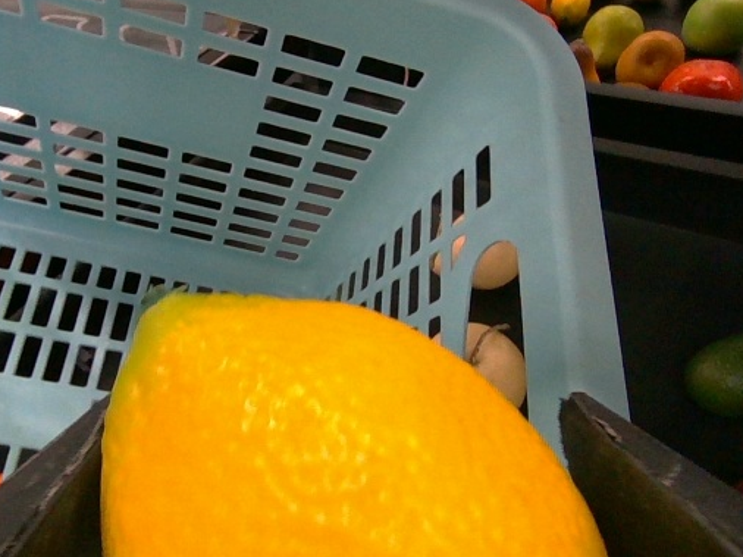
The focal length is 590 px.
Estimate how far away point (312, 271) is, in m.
0.34
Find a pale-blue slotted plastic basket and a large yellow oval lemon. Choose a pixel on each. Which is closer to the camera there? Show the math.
Pale-blue slotted plastic basket: pixel (530, 83), depth ≈ 19.3 cm
Large yellow oval lemon: pixel (336, 451), depth ≈ 6.8 cm
Comparison: 6.8 < 19.3
Answer: large yellow oval lemon
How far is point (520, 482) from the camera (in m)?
0.07
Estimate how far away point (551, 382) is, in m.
0.15
